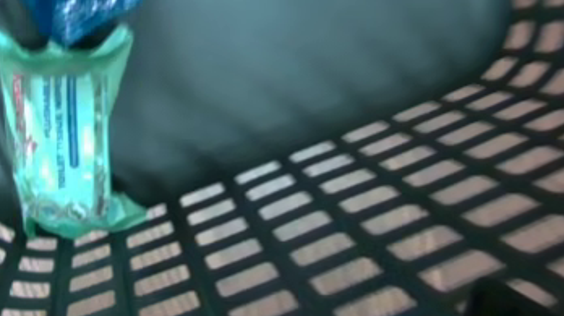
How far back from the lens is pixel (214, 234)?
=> About 27.4 centimetres.
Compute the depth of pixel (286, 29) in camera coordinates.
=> I'd say 33.4 centimetres.
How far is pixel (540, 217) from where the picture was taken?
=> It's roughly 22.8 centimetres from the lens.
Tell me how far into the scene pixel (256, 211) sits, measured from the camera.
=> Looks like 28.4 centimetres.
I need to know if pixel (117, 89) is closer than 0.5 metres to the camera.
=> Yes
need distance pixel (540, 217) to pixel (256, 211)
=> Close to 12.8 centimetres.
